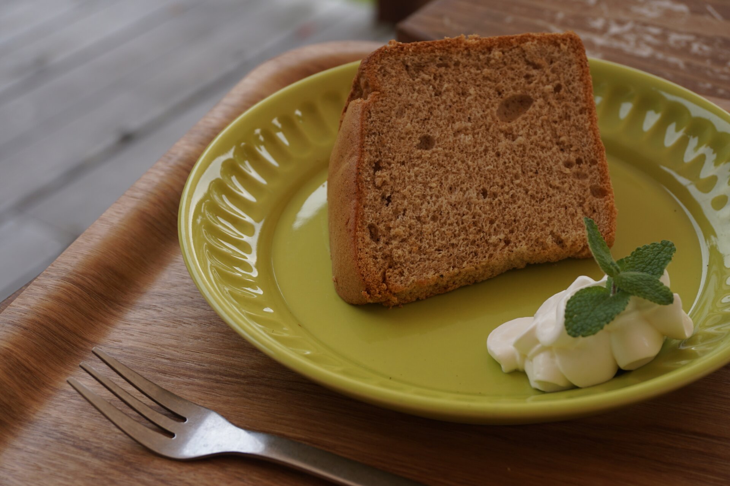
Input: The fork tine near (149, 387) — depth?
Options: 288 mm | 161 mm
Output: 288 mm
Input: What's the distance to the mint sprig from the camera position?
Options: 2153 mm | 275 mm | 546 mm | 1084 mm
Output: 275 mm
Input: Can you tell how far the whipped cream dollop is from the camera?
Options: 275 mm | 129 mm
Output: 275 mm
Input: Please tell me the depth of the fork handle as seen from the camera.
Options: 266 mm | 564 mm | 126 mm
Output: 266 mm
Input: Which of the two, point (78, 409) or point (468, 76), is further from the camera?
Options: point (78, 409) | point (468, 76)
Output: point (468, 76)
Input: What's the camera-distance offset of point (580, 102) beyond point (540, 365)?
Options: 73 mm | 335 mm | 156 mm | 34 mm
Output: 73 mm
